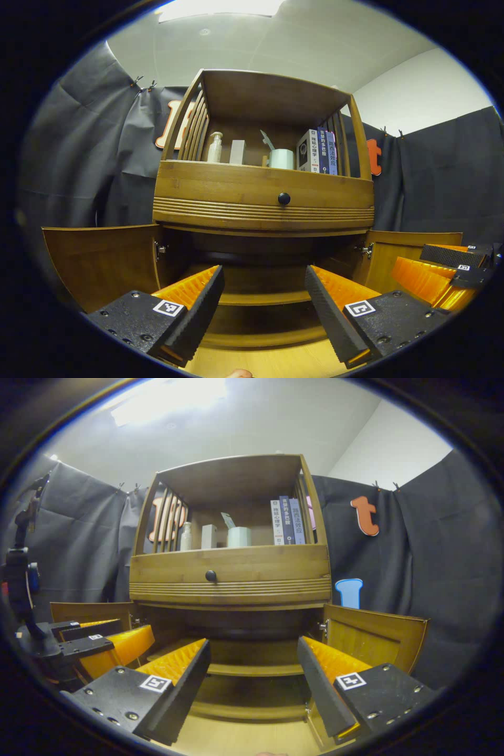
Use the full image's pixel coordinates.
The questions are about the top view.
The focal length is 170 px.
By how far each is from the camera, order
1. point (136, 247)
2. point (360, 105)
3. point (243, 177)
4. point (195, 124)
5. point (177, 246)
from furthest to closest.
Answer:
point (360, 105) > point (195, 124) > point (177, 246) > point (243, 177) > point (136, 247)

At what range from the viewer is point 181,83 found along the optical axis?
1.406 m

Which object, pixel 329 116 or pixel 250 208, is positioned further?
pixel 329 116

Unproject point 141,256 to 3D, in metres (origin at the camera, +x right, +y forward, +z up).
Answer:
(-0.200, 0.231, -0.134)

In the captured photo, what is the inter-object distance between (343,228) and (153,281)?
0.432m

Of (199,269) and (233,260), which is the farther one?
(233,260)

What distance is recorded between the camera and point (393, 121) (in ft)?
3.144

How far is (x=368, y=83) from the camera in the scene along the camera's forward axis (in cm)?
121.3

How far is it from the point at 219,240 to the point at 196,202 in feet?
1.168

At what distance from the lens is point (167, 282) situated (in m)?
0.309

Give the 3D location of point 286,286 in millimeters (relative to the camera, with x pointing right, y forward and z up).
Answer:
(93, 393, -314)

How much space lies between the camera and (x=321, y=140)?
58.7 cm

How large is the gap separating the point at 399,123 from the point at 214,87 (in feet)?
4.727

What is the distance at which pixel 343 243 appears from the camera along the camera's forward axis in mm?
437

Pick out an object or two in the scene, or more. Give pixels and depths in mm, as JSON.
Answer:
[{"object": "shoe cabinet", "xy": [263, 200], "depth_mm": 315}, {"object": "single round black knob", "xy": [285, 198], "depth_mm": 314}]

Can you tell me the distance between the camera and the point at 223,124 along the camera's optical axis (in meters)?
0.716

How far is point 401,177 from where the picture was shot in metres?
0.789

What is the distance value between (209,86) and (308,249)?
33.17 inches
